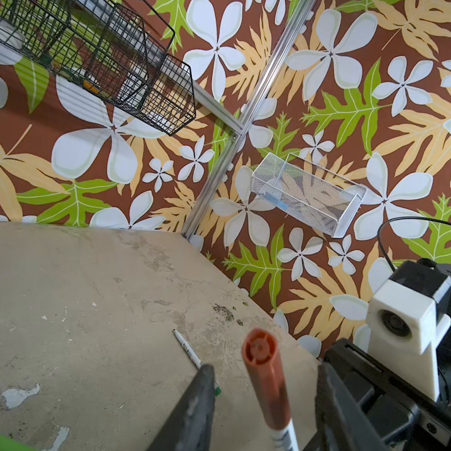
Lining up with the brown cap at <260, 350> — what's the left/right and up/down move for the gripper? Reply in plain English. Answer: Approximately 0.1cm left and 1.8cm up.
